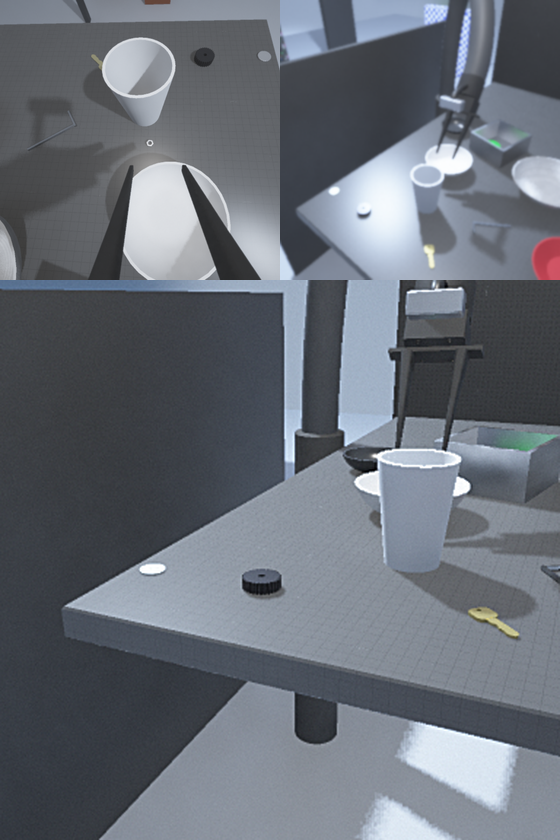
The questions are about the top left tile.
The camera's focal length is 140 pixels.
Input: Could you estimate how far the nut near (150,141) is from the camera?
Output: About 22.1 centimetres.
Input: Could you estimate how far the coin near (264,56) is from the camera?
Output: About 24.3 centimetres.
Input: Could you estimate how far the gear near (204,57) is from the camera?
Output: About 24.5 centimetres.
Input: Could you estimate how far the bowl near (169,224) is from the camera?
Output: About 18.7 centimetres.
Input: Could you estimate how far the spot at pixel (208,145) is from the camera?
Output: About 21.3 centimetres.
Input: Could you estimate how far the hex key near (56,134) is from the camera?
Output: About 24.1 centimetres.
